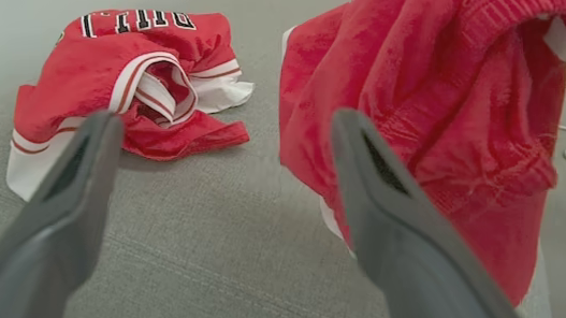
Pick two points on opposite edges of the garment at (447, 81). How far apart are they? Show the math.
Actual size ≈ 13.4 cm
Edges: (285, 52), (562, 103)
Size in pixels = √((562 − 285)² + (103 − 52)²) = 282 px
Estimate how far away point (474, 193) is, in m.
0.20
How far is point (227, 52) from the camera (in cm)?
50.9
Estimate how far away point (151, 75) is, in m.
0.42
